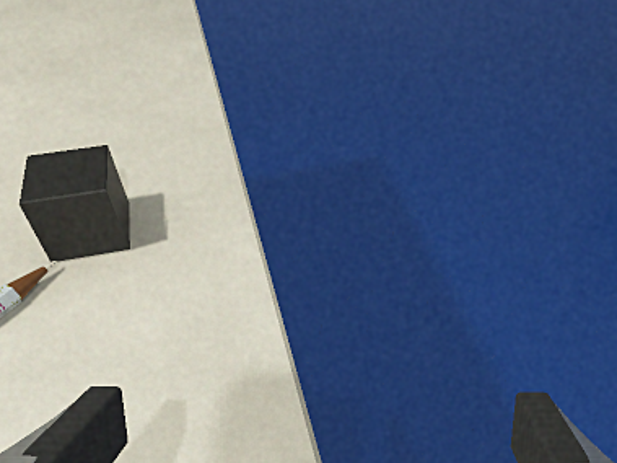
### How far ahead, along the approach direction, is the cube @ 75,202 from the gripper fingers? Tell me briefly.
5.6 inches forward.

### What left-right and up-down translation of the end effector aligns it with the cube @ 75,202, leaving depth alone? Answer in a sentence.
Shift 4.5 inches left and 1.0 inches up.

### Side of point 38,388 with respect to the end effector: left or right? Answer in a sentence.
I'd say left.

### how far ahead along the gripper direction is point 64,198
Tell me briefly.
Point 64,198: 5.5 inches.

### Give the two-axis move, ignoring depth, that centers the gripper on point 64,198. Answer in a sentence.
Adjust 4.7 inches left and 1.1 inches up.

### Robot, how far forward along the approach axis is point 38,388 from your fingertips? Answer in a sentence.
That'd be 3.7 inches.

